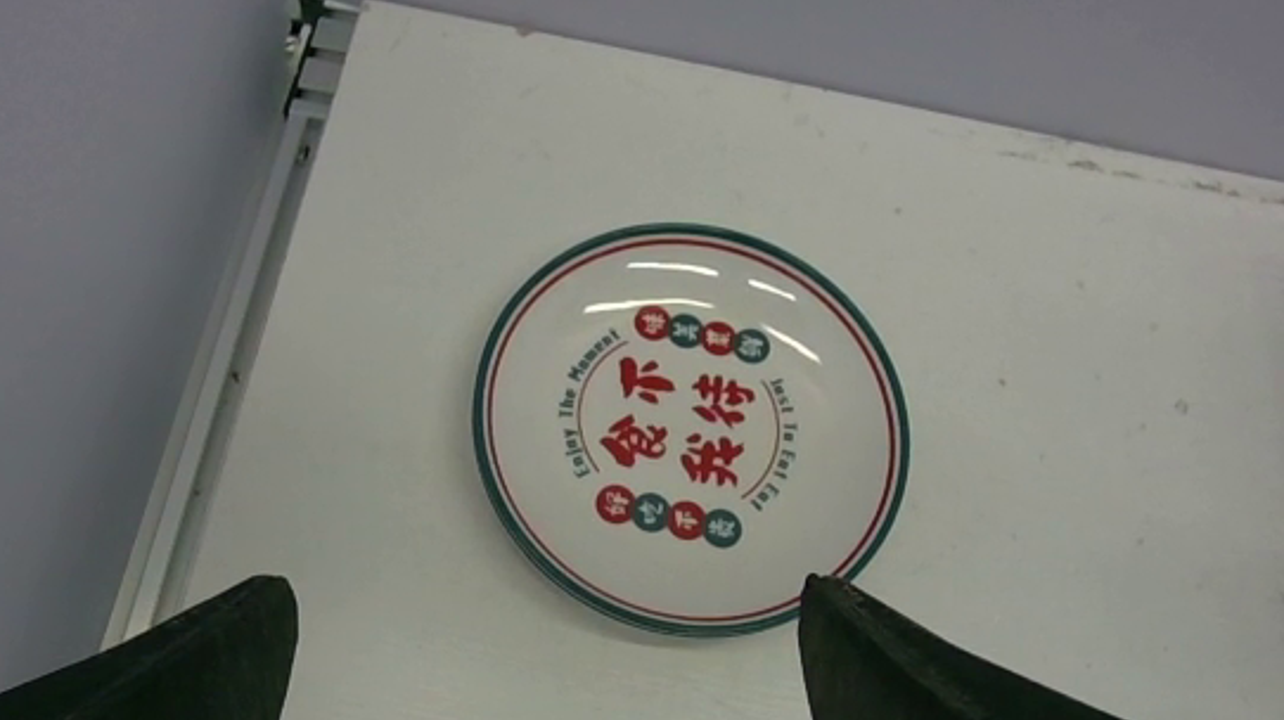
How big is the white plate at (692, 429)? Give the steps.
Actual size ≈ 19.6 cm
Opposite edges: (474, 429), (906, 429)
Size in pixels = 906 - 474 = 432 px
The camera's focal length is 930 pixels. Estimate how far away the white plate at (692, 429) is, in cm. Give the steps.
Distance = focal length · actual size / size in pixels = 930 · 19.6 / 432 = 42.2 cm
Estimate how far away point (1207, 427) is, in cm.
46.9
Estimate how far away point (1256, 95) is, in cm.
48.0
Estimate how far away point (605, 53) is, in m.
0.510
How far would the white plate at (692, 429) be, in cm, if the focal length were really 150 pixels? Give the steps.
Distance = focal length · actual size / size in pixels = 150 · 19.6 / 432 = 6.8 cm
